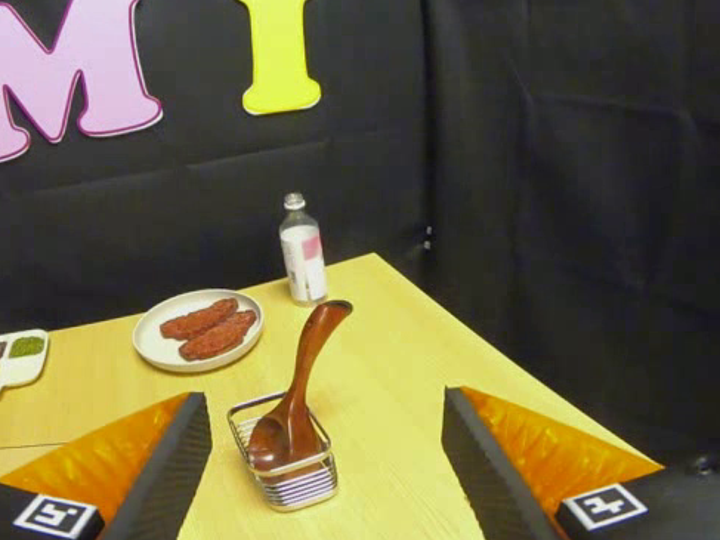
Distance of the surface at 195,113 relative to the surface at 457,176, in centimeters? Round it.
58 cm

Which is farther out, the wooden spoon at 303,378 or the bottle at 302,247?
the bottle

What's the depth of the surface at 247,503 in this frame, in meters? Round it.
0.41 m

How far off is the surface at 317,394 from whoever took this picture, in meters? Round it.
0.55 m

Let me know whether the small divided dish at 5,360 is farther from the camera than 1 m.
no

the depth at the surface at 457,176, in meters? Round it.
1.03 m

